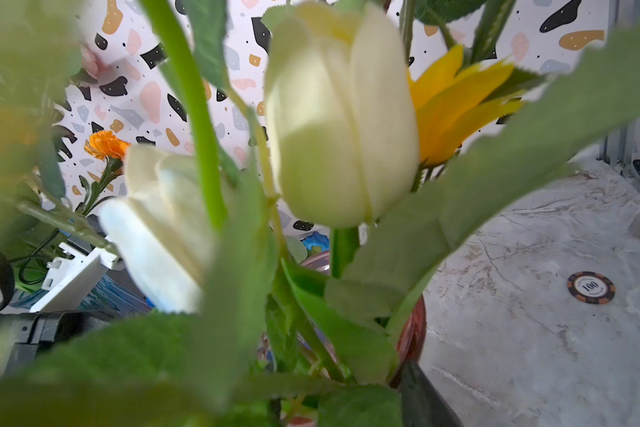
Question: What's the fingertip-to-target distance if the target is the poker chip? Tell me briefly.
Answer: Looks like 35.1cm.

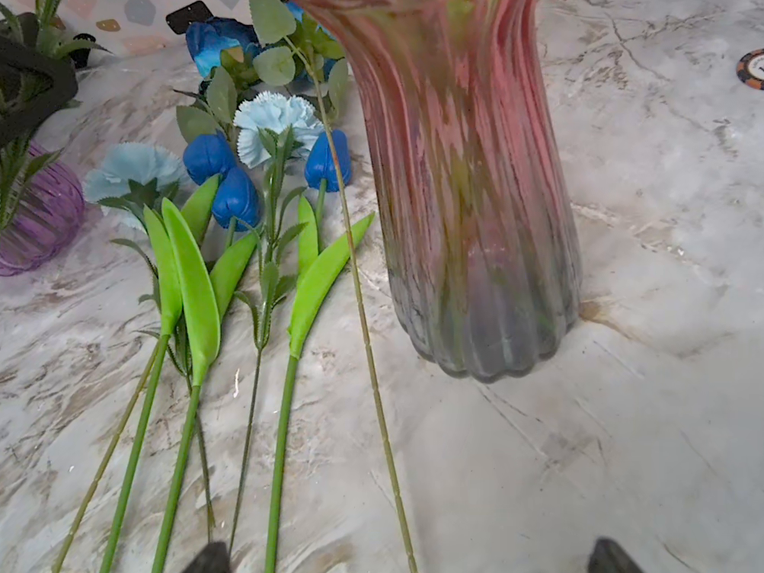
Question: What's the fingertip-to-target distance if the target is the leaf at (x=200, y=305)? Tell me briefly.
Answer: Looks like 27.2cm.

